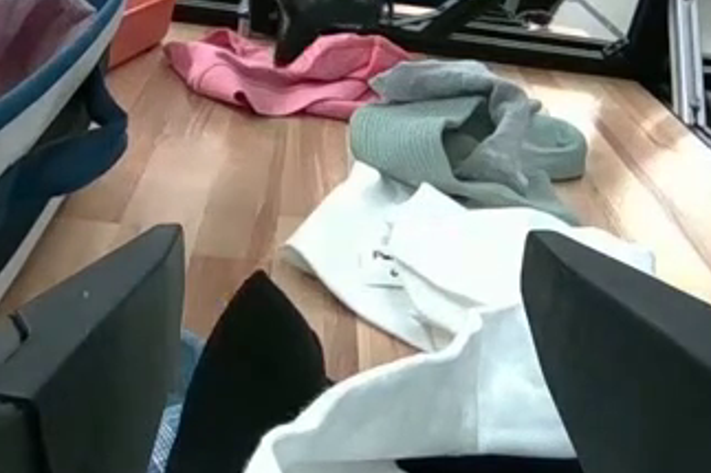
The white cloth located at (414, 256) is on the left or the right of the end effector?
right

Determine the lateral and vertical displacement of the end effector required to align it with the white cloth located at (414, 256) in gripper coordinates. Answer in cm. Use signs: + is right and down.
[5.1, 11.7]

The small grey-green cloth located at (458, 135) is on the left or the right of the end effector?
right

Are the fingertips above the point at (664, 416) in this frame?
yes

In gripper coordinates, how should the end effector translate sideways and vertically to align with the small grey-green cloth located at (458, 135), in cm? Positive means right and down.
[10.3, 10.0]

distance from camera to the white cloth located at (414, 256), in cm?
35.9

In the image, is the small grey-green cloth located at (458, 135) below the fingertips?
no

